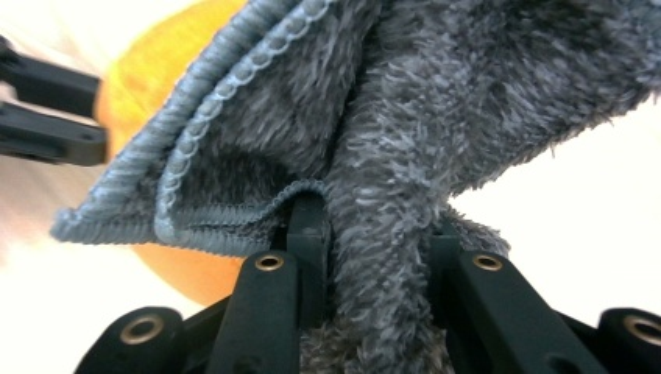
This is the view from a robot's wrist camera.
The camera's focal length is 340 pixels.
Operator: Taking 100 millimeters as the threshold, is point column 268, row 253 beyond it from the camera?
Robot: no
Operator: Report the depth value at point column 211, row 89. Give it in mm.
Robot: Relative to the camera, point column 211, row 89 sits at a depth of 67 millimeters.
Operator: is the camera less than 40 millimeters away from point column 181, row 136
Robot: no
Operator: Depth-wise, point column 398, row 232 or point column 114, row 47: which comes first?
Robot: Measured from the camera, the closer of point column 398, row 232 and point column 114, row 47 is point column 398, row 232.
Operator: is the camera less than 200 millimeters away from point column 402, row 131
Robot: yes
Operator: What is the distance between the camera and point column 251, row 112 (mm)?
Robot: Point column 251, row 112 has a depth from the camera of 73 millimeters.
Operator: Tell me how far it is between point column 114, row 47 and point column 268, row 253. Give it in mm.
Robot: The actual distance between point column 114, row 47 and point column 268, row 253 is close to 232 millimeters.
